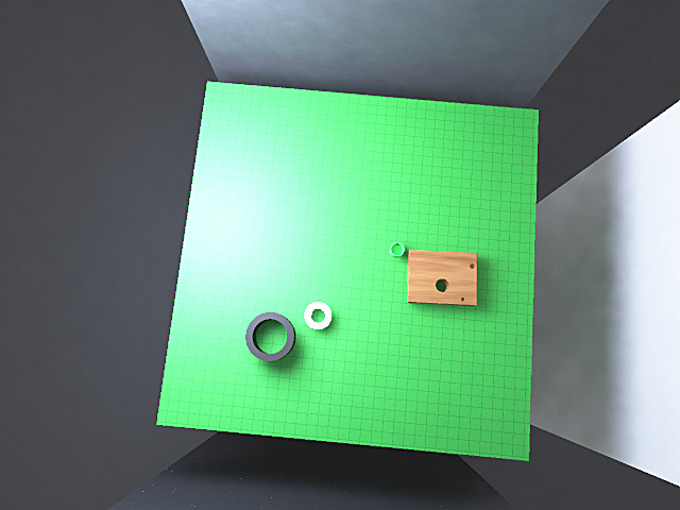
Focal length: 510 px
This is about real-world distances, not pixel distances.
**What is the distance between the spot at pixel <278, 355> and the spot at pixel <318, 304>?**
~0.143 m

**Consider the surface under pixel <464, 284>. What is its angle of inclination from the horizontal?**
~0°

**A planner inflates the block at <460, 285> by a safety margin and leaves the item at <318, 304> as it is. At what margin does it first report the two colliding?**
~0.174 m

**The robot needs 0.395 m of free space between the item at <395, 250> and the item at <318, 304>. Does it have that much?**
no

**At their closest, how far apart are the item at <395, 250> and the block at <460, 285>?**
~0.012 m

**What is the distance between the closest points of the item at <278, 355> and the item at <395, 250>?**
~0.277 m

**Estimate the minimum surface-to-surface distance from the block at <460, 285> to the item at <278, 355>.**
~0.263 m

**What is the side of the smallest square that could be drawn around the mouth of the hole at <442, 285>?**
~0.030 m

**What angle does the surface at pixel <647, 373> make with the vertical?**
~0°

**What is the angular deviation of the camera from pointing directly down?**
~10°

